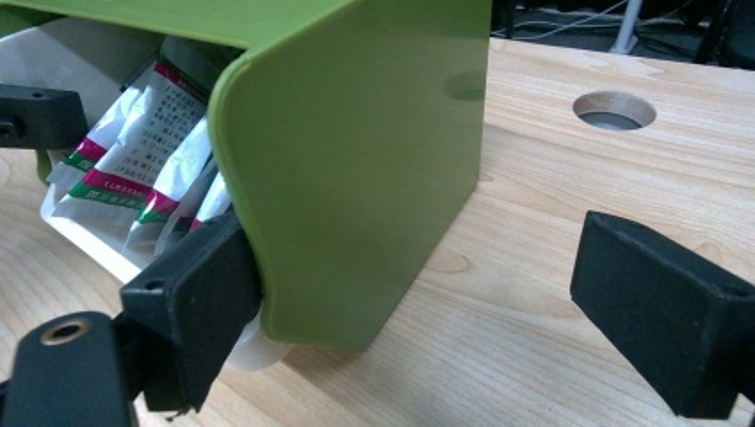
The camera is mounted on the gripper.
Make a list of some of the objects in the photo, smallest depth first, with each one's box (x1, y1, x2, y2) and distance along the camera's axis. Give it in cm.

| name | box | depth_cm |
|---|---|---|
| green plastic box | [0, 0, 491, 350] | 10.3 |
| white snack packet | [125, 119, 212, 254] | 14.4 |

